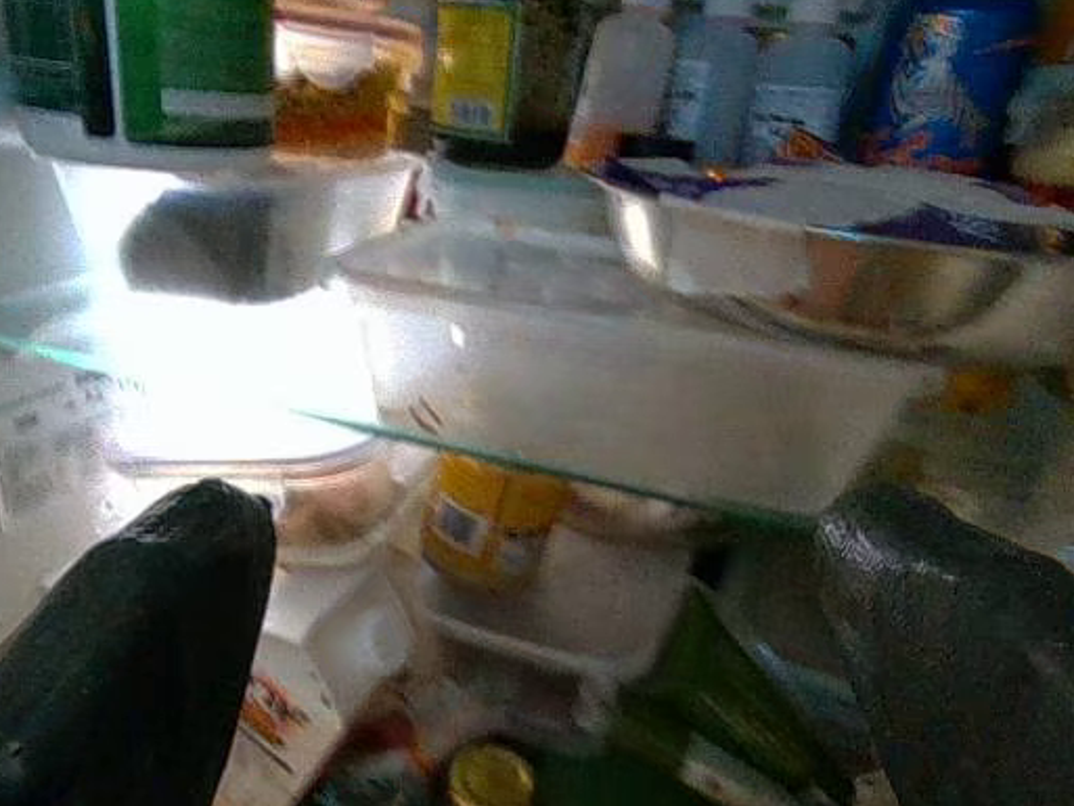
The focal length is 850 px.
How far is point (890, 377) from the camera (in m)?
0.198
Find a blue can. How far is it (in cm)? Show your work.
Pixel: (959, 45)
Edge pixels: (883, 56), (1015, 89)
Size in pixels = √((1015 - 883)² + (89 - 56)²) = 136 px
Real size ≈ 5.8 cm
Distance from the camera = focal length × real size / size in pixels = 850 × 5.8 / 136 = 36.2 cm
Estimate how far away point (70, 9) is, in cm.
25.6
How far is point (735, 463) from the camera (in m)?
0.226
